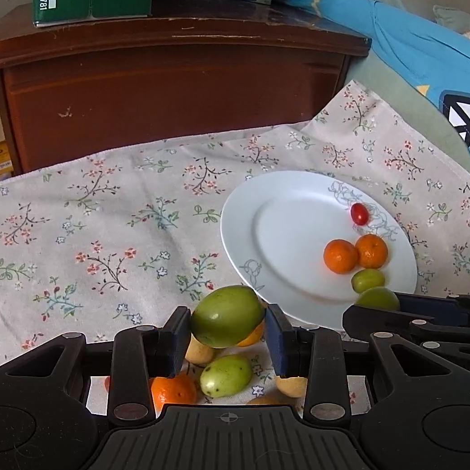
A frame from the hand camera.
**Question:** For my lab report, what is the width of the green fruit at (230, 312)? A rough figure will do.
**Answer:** Approximately 0.03m.

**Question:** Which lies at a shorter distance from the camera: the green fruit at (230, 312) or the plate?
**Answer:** The green fruit is closer to the camera.

